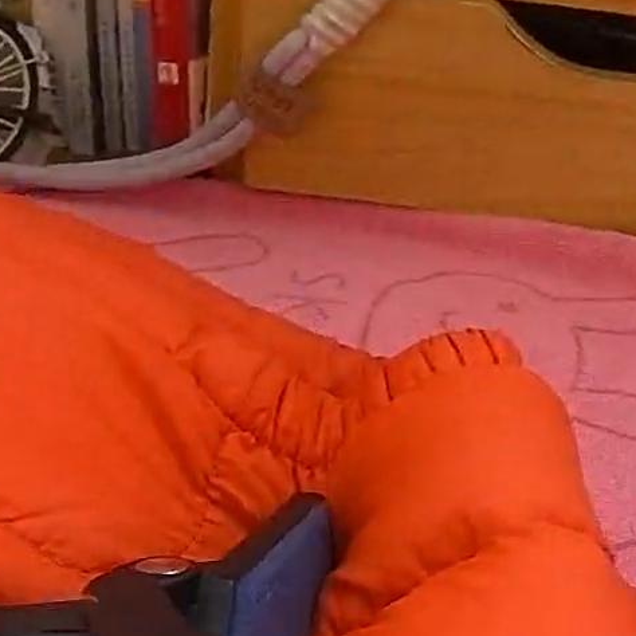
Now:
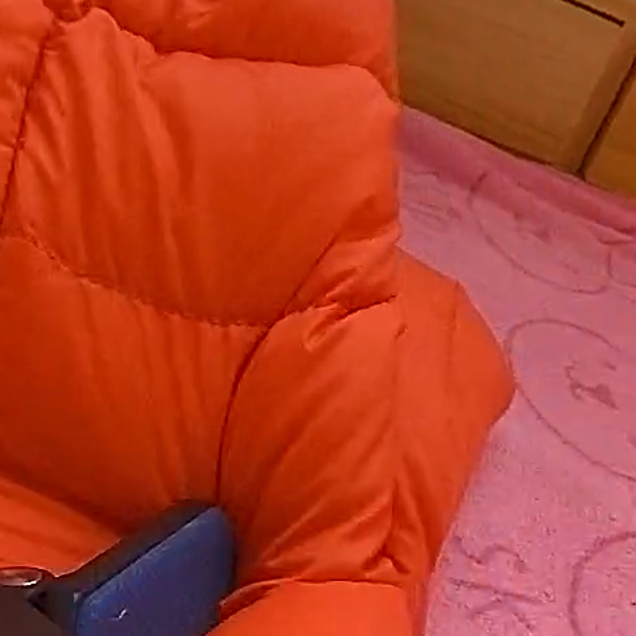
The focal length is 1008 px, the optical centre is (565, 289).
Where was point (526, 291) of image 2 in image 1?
out of view
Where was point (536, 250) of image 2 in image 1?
out of view
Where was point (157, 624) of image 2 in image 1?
on the gripper
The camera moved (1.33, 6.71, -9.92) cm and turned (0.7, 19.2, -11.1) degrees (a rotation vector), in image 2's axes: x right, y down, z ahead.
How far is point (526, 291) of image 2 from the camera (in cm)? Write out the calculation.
Same point in image 1: out of view, so can't triangulate
Depth ~ 33.6 cm
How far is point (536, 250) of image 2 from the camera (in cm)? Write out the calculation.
Same point in image 1: out of view, so can't triangulate
Depth ~ 37.1 cm
